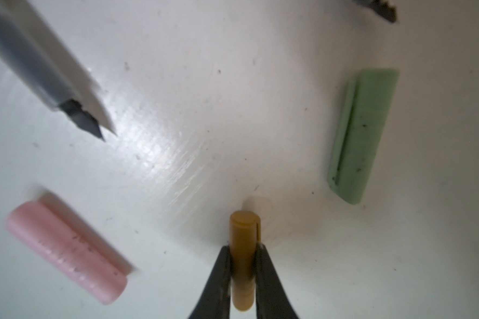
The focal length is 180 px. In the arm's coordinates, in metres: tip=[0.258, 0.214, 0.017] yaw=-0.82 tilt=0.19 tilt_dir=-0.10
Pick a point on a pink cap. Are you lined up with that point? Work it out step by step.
Pink cap: at (33, 223)
Spot straight below the gripper: (238, 243)
Error right in the picture: about -0.085 m
Error up in the picture: about 0.029 m
Picture right, in the arm's axes = (cos(yaw), sin(yaw)) = (cos(-0.82), sin(-0.82)) = (0.682, -0.731)
Picture up, in the arm's axes = (-sin(yaw), cos(yaw)) = (0.731, 0.682)
Move = error right * picture right + error up * picture up = -0.085 * (0.682, -0.731) + 0.029 * (0.731, 0.682) = (-0.037, 0.082) m
Target = tip + move = (0.258, 0.214) + (-0.037, 0.082) = (0.221, 0.296) m
Length of the move = sqrt((-0.037)^2 + 0.082^2) = 0.090 m
Lined up (within 0.02 m)? 0.090 >= 0.02, so no
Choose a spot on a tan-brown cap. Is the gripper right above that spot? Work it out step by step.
Tan-brown cap: at (245, 221)
Spot straight below the gripper: (238, 243)
Error right in the picture: about 0.001 m
Error up in the picture: about 0.025 m
Picture right, in the arm's axes = (cos(yaw), sin(yaw)) = (cos(-0.82), sin(-0.82)) = (0.682, -0.731)
Picture up, in the arm's axes = (-sin(yaw), cos(yaw)) = (0.731, 0.682)
Move = error right * picture right + error up * picture up = 0.001 * (0.682, -0.731) + 0.025 * (0.731, 0.682) = (0.019, 0.016) m
Target = tip + move = (0.258, 0.214) + (0.019, 0.016) = (0.277, 0.230) m
Length of the move = sqrt(0.019^2 + 0.016^2) = 0.025 m
Lined up (within 0.02 m)? 0.025 >= 0.02, so no
